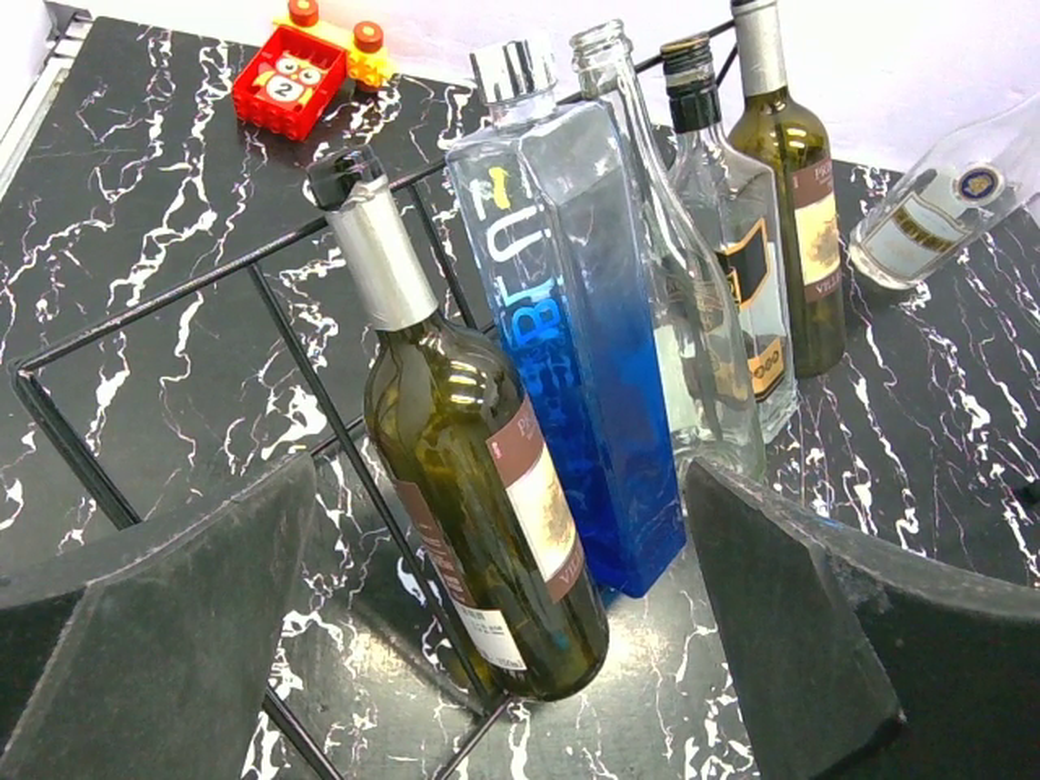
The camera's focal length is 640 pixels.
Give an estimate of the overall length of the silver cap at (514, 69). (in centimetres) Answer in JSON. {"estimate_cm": 3.2}
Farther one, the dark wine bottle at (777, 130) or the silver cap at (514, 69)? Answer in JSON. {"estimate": "dark wine bottle"}
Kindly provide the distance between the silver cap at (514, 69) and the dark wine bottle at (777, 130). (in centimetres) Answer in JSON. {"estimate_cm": 26.3}
